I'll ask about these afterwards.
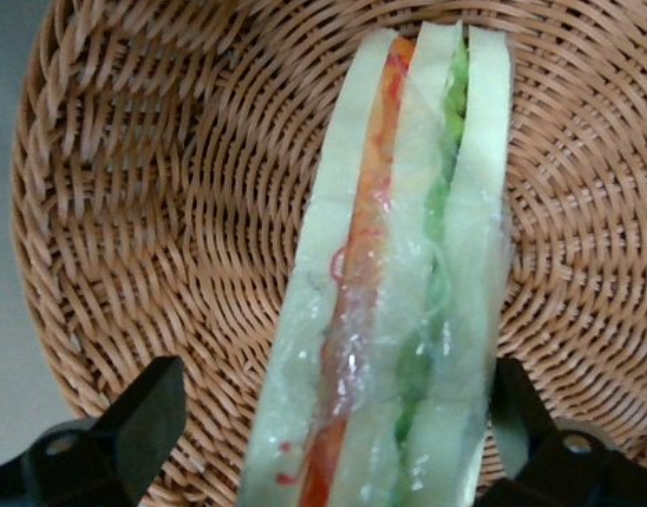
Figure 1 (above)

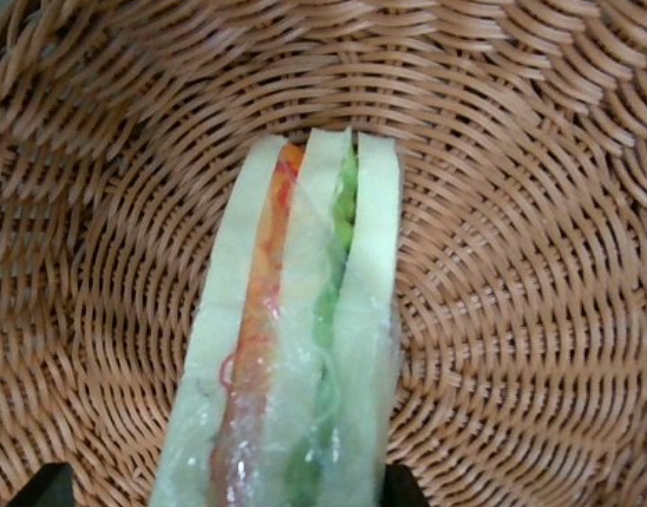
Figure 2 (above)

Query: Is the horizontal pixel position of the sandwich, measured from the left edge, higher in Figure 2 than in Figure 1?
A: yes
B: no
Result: B: no
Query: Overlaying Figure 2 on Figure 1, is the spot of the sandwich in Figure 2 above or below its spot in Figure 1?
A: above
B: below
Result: B: below
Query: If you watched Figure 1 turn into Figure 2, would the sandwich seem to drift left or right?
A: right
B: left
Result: B: left
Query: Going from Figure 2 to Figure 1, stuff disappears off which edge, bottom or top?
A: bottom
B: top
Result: B: top
